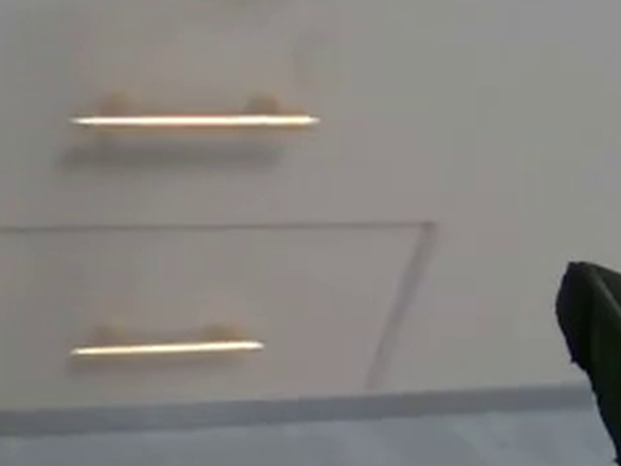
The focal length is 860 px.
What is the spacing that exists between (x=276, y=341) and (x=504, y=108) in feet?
0.923

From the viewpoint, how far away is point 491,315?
0.825 meters

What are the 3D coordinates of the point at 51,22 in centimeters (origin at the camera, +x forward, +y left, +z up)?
(51.0, 15.7, 12.7)

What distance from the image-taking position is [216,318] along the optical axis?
735mm

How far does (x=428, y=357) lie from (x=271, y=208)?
0.274 metres

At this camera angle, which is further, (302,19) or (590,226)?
(590,226)

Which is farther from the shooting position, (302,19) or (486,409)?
(486,409)

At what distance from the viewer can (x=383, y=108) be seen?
0.625 meters

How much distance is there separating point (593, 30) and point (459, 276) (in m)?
0.238

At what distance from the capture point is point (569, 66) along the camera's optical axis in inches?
25.27

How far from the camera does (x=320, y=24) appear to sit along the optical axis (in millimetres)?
564

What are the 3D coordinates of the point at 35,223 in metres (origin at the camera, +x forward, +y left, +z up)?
(0.613, 0.203, 0.007)

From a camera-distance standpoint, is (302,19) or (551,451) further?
(551,451)

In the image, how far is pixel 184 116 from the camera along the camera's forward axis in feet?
1.903

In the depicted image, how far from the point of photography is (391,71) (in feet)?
1.985

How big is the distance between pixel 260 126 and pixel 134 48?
0.339 ft

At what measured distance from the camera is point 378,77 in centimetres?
60.4

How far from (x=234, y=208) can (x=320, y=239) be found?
0.275 feet

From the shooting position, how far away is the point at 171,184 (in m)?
0.621

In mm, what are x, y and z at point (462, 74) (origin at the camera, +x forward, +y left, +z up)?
(620, -100, 107)

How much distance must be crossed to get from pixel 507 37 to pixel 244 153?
19.0cm
